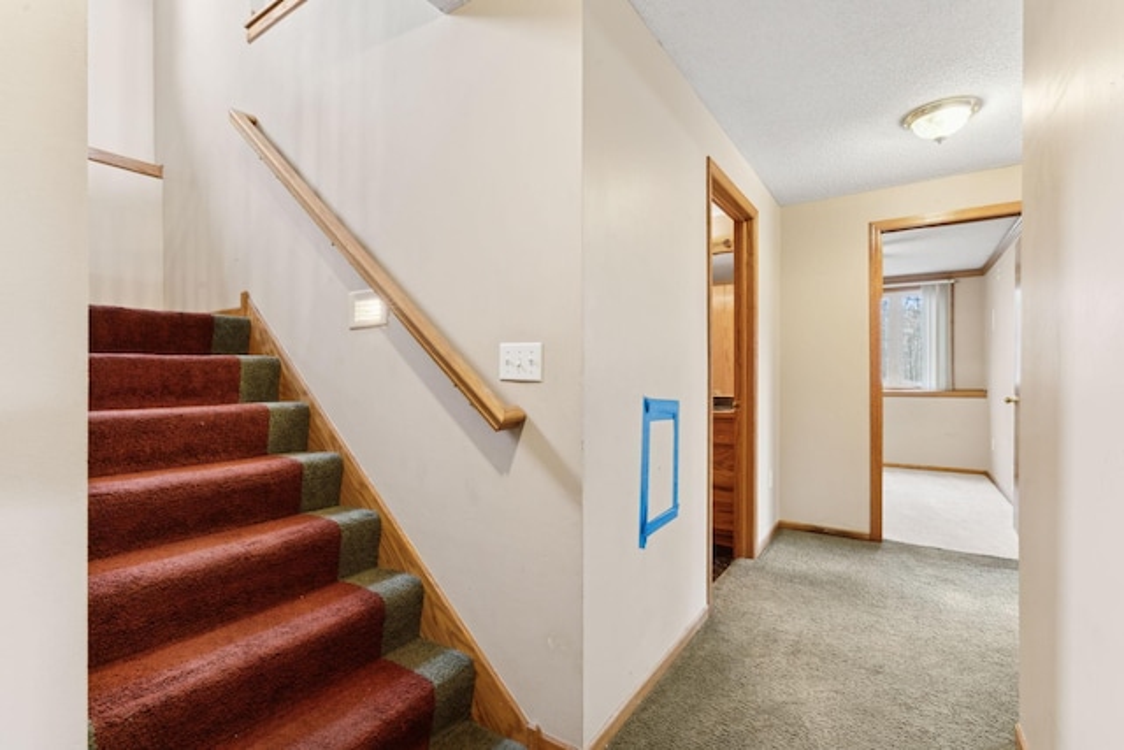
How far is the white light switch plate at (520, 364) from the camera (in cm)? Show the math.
Endpoints: (498, 362), (542, 362)
True size ≈ 13.0 cm
Apparent size = 542 - 498 = 44 px
Focal length ≈ 520 px
Depth = focal length · true size / apparent size = 520 · 13.0 / 44 = 153.6 cm
